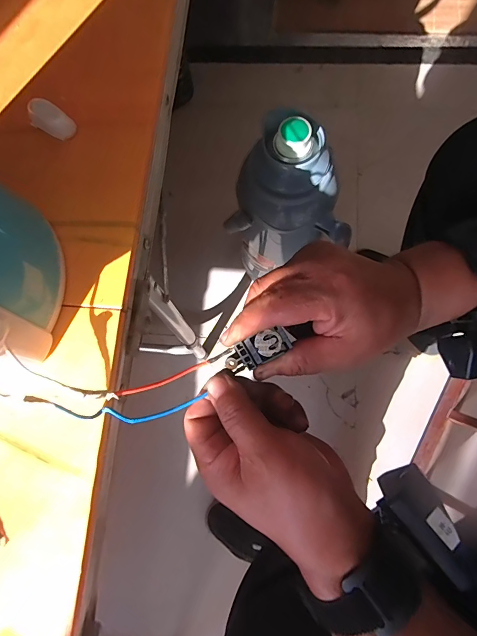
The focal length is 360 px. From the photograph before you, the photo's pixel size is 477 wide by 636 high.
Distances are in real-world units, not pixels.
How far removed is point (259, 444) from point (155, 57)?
12.45 inches

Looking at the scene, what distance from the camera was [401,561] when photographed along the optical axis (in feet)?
0.727

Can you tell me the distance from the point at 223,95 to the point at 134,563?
1106 millimetres

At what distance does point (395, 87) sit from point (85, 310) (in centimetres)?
100.0

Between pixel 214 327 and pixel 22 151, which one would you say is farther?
pixel 214 327

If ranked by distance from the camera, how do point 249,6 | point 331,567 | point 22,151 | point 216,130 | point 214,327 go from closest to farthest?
point 331,567 < point 22,151 < point 214,327 < point 216,130 < point 249,6

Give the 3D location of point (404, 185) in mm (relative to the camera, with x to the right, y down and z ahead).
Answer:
(449, -358, 977)

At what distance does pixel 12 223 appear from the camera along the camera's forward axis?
9.32 inches

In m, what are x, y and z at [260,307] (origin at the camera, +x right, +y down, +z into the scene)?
(0.014, -0.006, 0.226)

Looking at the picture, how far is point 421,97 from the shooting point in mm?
891

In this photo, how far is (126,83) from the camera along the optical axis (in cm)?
29.6

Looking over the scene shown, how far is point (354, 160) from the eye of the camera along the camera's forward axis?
0.984 meters

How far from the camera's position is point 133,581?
0.730 m

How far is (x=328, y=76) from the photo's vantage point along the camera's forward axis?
2.992 feet

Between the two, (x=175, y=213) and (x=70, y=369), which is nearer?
(x=70, y=369)

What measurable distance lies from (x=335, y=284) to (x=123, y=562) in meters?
0.796

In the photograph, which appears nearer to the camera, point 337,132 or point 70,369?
point 70,369

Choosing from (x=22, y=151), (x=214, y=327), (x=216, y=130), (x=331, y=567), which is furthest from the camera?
(x=216, y=130)

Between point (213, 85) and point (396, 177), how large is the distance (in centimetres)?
53.6

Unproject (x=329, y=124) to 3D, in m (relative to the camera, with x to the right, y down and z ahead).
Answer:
(0.239, -0.510, 0.954)

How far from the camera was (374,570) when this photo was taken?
20.8 centimetres

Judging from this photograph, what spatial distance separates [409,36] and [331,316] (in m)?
1.072

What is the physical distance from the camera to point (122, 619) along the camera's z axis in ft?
2.255
